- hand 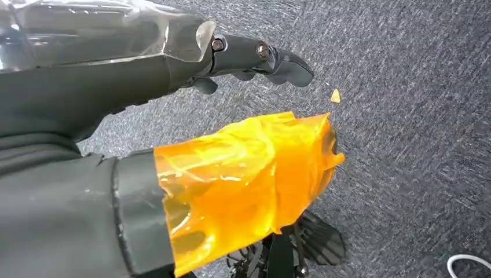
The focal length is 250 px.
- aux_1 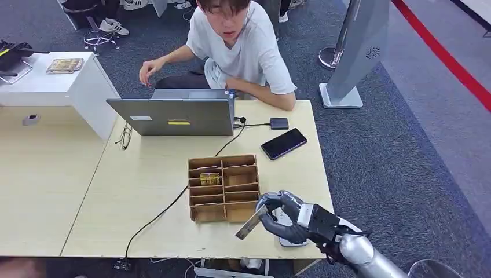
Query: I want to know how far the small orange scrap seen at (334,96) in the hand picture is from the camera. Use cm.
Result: ~57.2 cm
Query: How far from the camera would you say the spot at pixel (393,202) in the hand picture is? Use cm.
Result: ~50.2 cm
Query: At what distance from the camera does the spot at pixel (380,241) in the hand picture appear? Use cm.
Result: ~50.8 cm
